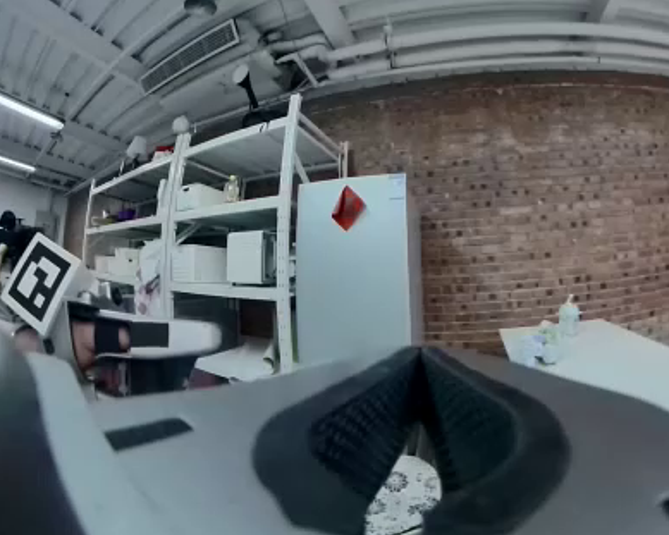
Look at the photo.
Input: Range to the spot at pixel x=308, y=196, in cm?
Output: 122.4
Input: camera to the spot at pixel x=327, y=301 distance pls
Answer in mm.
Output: 1184
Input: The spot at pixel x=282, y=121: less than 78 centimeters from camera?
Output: No
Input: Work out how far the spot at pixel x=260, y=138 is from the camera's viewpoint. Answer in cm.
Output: 140.5
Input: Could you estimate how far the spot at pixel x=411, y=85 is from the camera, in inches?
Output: 63.1
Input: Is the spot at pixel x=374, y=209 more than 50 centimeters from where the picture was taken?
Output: Yes
